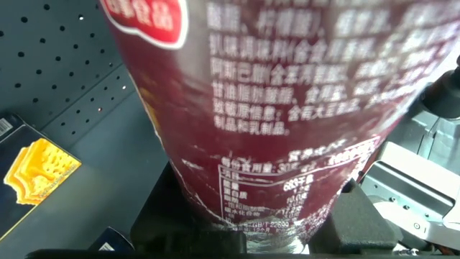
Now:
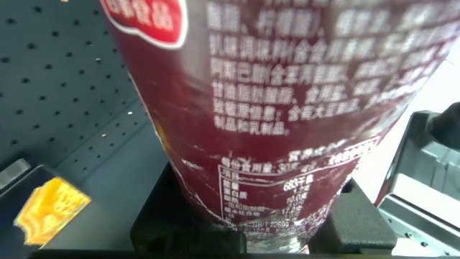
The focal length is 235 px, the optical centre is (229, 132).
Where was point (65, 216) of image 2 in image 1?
[55, 178]
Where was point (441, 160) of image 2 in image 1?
[430, 129]
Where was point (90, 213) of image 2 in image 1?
[81, 176]
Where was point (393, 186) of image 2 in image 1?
[381, 154]
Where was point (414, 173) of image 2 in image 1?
[402, 140]
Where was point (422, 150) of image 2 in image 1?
[413, 119]
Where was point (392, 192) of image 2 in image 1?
[379, 159]
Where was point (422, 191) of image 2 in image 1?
[409, 158]
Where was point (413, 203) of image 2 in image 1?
[400, 170]
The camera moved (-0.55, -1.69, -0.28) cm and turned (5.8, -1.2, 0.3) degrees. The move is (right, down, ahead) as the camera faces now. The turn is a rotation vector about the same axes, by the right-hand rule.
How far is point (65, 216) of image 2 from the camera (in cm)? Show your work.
In image 1: (55, 178)
Lens distortion: small
Corrected for the turn = (55, 178) rotated by (-5.8, 1.2, -0.3) degrees = (59, 203)
Shift in y = 203 - 216 = -13 px
Pixels from centre = 203 - 132 = 71 px
Depth = (focal length · move down - pixels from centre · move ahead) / shift = (235 · (-1.69) - 71 · (-0.28)) / (-13) = (-397.15 - (-19.88)) / (-13) = -377.27 / (-13) = 29.0 cm
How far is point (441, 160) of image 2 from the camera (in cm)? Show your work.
In image 1: (430, 129)
Lens distortion: small
Corrected for the turn = (430, 129) rotated by (-5.8, 1.2, -0.3) degrees = (439, 152)
Shift in y = 152 - 160 = -8 px, too small to triangulate
Depth ≈ 47.3 cm
